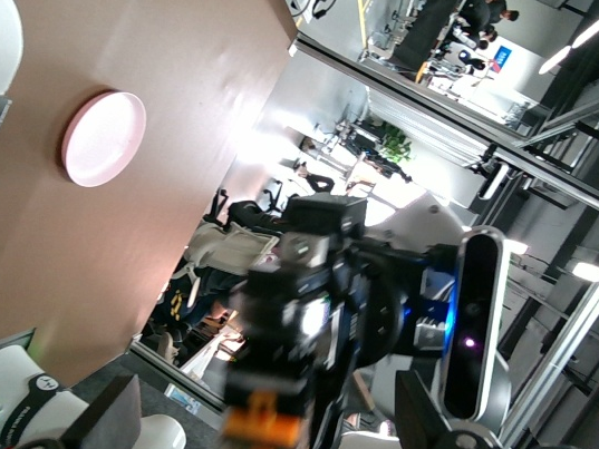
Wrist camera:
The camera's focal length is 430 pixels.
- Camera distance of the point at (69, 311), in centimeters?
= 101.1
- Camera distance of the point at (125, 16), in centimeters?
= 67.5
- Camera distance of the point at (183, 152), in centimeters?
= 111.3
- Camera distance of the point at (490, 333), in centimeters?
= 22.7
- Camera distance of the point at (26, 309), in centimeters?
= 84.9
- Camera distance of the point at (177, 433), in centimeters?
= 86.2
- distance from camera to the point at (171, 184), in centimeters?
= 114.4
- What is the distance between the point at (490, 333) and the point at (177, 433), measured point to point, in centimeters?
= 80.7
